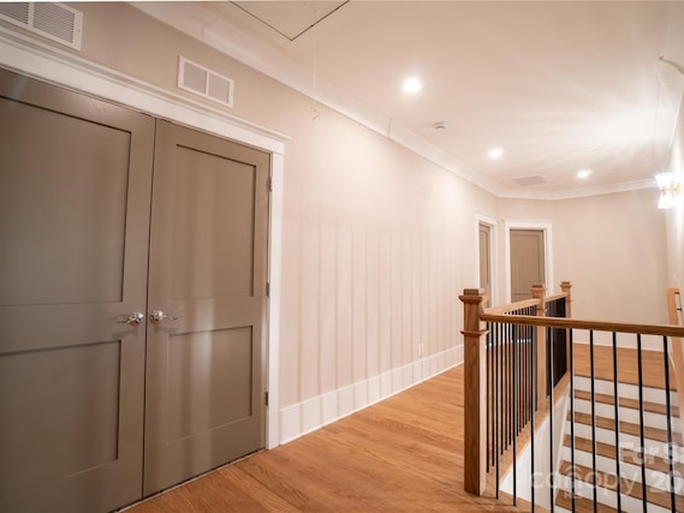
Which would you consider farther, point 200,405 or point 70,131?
point 200,405

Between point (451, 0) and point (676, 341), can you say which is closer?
point (451, 0)

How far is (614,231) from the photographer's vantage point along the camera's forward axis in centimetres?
579

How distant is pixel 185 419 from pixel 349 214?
1990 mm

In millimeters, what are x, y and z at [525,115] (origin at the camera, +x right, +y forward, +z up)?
(1832, 3397, 1396)

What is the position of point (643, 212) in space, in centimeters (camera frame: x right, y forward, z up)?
(496, 552, 73)

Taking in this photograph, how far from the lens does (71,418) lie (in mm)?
1731

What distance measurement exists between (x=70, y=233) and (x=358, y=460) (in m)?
2.12

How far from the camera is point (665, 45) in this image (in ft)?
7.54

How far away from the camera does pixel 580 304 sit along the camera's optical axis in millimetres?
6068

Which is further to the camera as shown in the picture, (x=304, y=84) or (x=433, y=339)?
(x=433, y=339)

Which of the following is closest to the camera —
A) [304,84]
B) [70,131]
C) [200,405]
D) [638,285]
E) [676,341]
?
[70,131]

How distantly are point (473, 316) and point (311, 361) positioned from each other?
1364mm

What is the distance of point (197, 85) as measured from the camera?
7.26 ft

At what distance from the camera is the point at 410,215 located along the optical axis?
13.2 ft

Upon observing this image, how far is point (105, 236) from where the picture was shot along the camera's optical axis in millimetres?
1853

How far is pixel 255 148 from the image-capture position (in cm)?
247

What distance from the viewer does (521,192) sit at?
638cm

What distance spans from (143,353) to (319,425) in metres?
1.48

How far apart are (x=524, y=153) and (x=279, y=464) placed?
4.45 meters

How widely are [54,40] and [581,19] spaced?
115 inches

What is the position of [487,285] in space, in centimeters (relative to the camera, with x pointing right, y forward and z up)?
(250, 588, -49)

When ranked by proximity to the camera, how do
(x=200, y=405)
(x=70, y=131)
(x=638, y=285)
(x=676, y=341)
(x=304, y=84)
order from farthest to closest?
(x=638, y=285)
(x=676, y=341)
(x=304, y=84)
(x=200, y=405)
(x=70, y=131)
